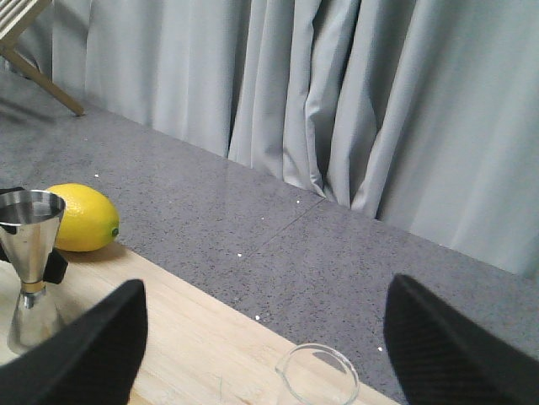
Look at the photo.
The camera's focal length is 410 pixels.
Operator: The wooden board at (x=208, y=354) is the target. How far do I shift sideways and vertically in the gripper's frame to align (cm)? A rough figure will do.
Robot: left 5 / down 17
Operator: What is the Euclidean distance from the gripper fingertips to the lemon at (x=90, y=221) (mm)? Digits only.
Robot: 318
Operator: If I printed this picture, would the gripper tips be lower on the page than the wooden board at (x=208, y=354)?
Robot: no
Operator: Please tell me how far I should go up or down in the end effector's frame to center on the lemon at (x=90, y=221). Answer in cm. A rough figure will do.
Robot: down 9
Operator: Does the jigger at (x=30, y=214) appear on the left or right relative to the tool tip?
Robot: left
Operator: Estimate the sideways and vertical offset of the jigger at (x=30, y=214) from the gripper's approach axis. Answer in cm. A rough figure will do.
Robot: left 16 / down 4
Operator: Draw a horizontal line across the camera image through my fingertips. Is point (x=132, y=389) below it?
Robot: yes
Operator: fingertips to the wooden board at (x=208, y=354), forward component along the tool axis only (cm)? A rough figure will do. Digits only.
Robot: 17
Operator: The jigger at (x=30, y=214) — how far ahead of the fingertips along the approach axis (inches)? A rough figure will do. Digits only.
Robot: 6
